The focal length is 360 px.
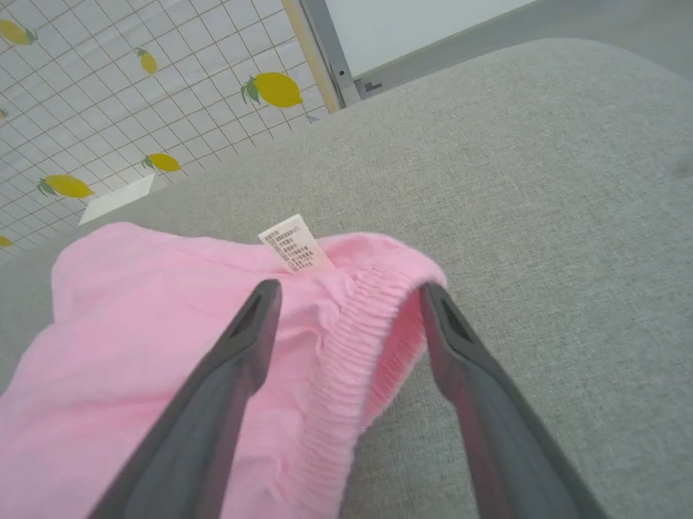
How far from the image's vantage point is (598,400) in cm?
13.7

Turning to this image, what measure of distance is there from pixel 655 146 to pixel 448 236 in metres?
0.123

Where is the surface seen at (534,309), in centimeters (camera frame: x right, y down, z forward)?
(8.5, 2.3, 16.3)

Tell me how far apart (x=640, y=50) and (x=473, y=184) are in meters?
0.729

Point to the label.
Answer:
(293,244)

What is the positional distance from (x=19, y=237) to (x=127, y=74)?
60.1cm

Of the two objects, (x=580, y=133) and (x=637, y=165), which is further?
(x=580, y=133)

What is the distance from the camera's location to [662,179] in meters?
0.181

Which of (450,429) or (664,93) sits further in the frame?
(664,93)

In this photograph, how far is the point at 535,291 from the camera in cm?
16.7

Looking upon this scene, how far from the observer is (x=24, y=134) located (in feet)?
2.270

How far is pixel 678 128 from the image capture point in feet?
0.643

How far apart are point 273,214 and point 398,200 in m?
0.088

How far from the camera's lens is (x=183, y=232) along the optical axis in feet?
0.900

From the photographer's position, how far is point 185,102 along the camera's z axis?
690 mm

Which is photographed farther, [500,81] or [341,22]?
[341,22]

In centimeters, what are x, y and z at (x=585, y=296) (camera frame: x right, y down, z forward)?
(10.6, 1.7, 16.0)

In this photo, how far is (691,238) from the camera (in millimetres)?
160
